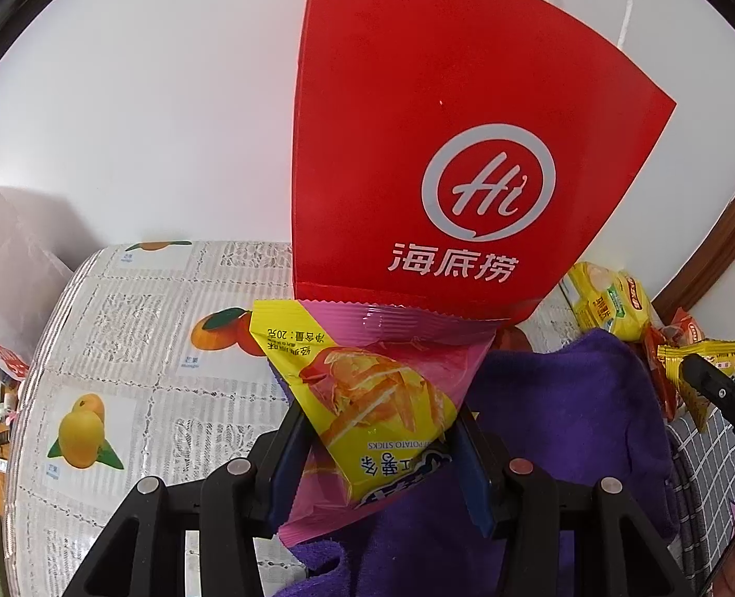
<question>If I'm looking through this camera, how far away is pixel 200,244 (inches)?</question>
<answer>Estimated at 12.4 inches.</answer>
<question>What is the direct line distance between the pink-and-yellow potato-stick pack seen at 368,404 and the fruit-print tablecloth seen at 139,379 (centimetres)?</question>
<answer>Roughly 22.0 centimetres in a straight line.</answer>
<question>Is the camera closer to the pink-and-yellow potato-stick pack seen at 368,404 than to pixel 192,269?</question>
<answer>Yes</answer>
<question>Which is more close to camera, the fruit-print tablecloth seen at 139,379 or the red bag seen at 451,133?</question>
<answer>The red bag is in front.</answer>
